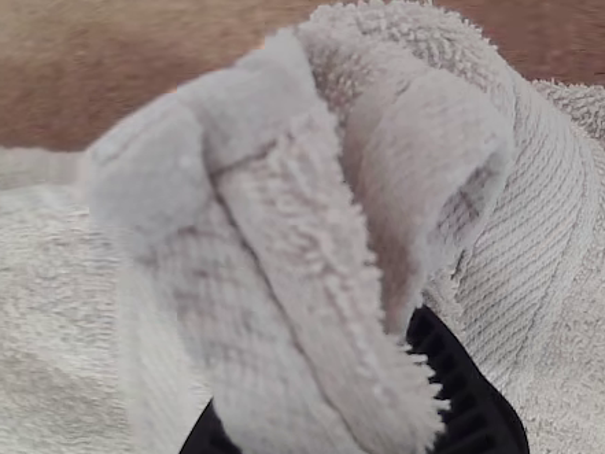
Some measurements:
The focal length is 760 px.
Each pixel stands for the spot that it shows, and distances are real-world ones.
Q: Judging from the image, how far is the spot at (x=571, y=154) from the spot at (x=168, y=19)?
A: Approximately 10.7 cm.
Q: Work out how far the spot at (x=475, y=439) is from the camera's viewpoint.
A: Approximately 10.5 cm.
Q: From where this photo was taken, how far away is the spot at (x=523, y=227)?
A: Approximately 17.1 cm.
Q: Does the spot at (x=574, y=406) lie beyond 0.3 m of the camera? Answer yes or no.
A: No.
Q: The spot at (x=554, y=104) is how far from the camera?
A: Approximately 17.8 cm.
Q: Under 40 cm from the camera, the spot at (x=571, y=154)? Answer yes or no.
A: Yes.
